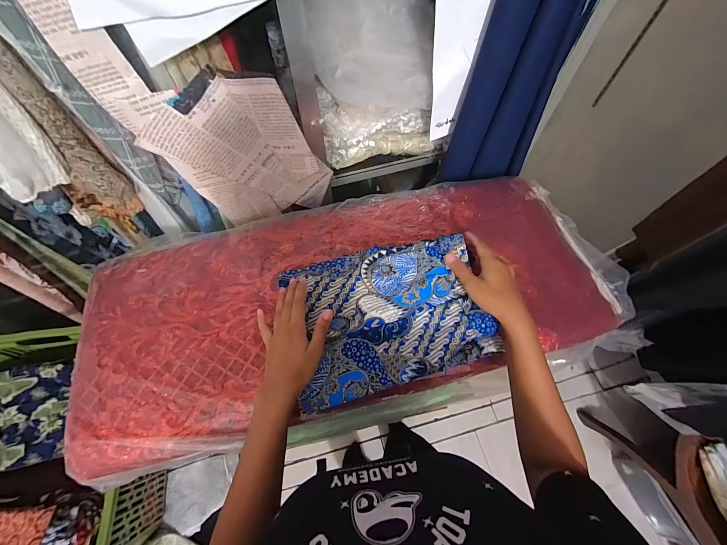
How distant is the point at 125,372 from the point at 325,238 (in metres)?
0.35

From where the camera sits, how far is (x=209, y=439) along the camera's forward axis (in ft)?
1.37

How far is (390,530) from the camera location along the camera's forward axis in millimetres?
257

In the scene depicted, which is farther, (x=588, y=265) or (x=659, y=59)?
(x=659, y=59)

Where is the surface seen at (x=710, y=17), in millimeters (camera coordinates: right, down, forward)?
(978, -719, 867)

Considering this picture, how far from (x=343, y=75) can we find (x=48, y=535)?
941 millimetres

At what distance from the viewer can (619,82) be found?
3.748 feet

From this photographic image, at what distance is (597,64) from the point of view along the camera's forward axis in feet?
3.88

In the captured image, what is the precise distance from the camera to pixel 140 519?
2.412 feet

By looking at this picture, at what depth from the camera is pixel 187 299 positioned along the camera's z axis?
0.48 m

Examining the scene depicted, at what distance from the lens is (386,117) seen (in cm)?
59.0

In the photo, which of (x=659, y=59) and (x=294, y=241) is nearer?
(x=294, y=241)

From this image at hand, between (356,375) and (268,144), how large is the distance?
39.5cm

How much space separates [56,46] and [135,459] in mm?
507

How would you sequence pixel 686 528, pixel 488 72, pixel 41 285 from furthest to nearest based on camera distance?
pixel 686 528
pixel 41 285
pixel 488 72

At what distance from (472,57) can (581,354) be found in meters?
1.37

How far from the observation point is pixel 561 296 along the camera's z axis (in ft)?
1.58

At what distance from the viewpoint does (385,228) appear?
54.4 centimetres

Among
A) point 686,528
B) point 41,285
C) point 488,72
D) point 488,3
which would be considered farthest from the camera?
point 686,528

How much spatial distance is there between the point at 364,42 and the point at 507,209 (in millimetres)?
375

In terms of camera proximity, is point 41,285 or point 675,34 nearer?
point 41,285

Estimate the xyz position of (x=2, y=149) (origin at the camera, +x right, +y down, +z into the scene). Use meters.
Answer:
(-0.508, -0.173, 0.433)

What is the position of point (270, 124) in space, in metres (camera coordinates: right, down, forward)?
(-0.142, -0.225, 0.468)
